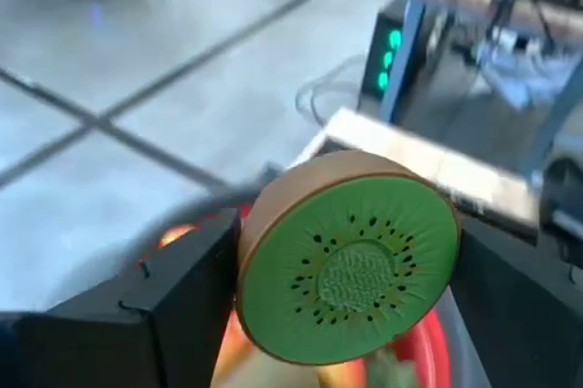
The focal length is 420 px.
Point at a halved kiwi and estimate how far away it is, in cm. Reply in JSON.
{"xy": [347, 247], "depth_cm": 8.2}
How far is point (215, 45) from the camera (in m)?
2.550
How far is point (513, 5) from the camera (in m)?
1.290
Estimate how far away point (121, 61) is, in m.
2.313
